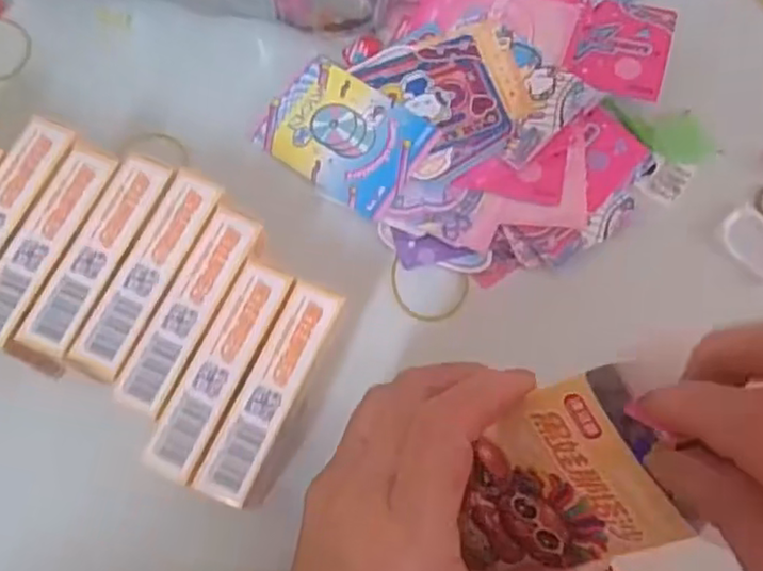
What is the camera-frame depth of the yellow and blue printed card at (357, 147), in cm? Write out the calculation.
Edge pixels: (275, 98), (402, 184)
Physical size parallel to the image plane ≈ 8.0 cm
Size in pixels = √((402 - 275)² + (184 - 98)²) = 153 px
Focal length ≈ 720 px
Depth = focal length × physical size / size in pixels = 720 × 8.0 / 153 = 37.6 cm
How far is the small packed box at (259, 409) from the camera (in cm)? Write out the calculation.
Edge pixels: (320, 288), (214, 500)
Physical size parallel to the image plane ≈ 10.0 cm
Size in pixels = √((320 - 214)² + (500 - 288)²) = 237 px
Depth = focal length × physical size / size in pixels = 720 × 10.0 / 237 = 30.4 cm
